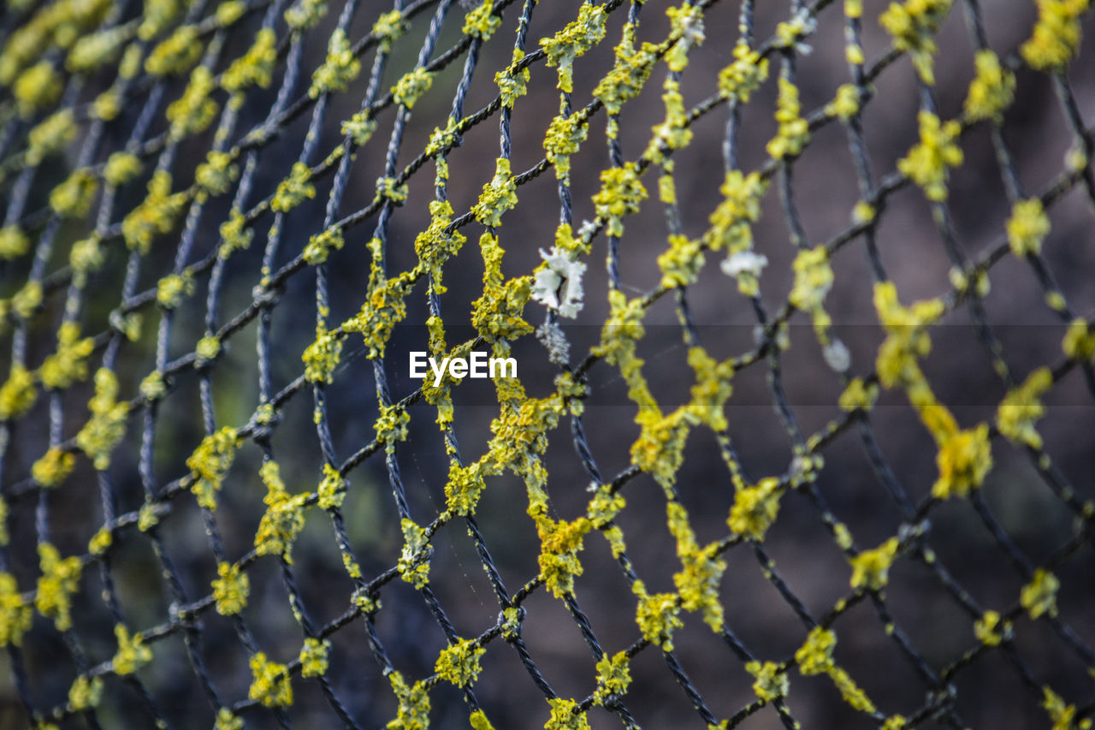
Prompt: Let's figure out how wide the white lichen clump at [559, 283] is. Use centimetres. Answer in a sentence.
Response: A gripper closing on the white lichen clump at [559, 283] needs an opening of about 1.0 centimetres.

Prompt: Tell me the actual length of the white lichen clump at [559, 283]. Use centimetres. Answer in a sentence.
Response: At full length, the white lichen clump at [559, 283] measures close to 1.5 centimetres.

